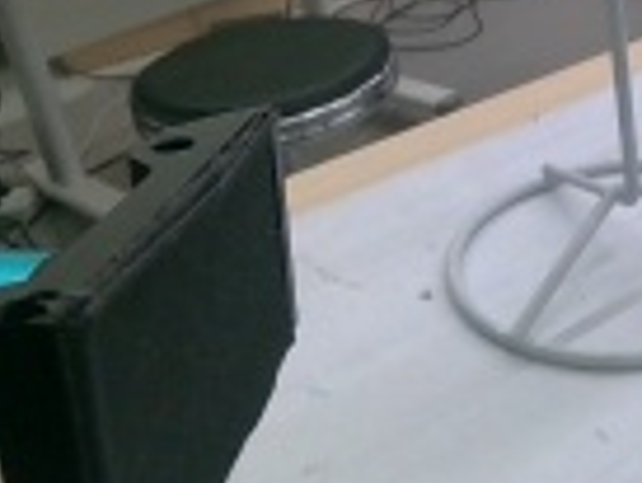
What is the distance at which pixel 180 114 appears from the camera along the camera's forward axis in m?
1.20

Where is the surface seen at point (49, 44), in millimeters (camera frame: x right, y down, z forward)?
(-448, -340, 1864)

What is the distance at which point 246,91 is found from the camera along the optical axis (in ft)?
3.95

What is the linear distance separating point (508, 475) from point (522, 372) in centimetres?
4.5

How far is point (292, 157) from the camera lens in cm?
127.2

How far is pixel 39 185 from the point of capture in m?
1.98

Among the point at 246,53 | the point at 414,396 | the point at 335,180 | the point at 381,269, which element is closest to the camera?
the point at 414,396

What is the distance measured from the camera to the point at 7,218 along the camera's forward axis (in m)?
1.97

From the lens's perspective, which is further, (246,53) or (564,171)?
(246,53)

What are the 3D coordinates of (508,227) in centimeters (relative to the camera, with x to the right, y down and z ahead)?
(7.6, -0.5, 41.3)

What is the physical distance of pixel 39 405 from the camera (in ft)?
0.24

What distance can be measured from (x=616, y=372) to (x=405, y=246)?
0.12 m

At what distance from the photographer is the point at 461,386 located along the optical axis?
1.103ft

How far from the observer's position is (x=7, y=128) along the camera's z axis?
228.2 cm

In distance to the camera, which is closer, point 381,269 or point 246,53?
point 381,269

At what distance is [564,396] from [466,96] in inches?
71.90

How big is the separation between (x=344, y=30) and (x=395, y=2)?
1.46 meters

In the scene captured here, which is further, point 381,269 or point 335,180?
point 335,180

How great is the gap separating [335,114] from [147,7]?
0.88 m

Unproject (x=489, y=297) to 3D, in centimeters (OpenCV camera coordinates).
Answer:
(6.2, 2.1, 37.4)

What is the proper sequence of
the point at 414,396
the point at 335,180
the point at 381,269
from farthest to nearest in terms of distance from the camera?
the point at 335,180, the point at 381,269, the point at 414,396

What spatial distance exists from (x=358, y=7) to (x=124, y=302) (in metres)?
2.74

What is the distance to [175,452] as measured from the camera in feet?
0.27
